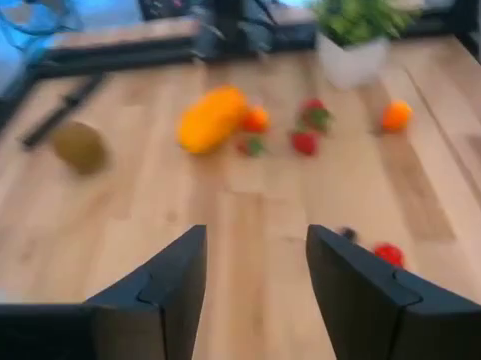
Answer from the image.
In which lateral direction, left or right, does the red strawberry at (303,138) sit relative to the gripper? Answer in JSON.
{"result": "right"}
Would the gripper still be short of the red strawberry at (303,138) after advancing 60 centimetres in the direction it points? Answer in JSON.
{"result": false}
